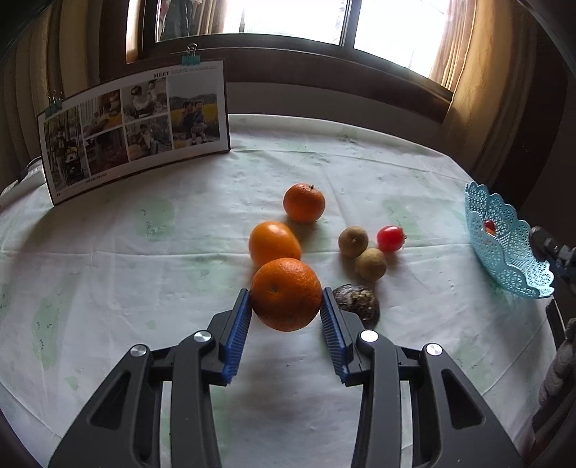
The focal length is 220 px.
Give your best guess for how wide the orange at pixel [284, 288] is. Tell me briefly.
Just about 3.6 cm.
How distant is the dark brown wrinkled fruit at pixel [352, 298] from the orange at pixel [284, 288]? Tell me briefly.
Close to 5.8 cm.
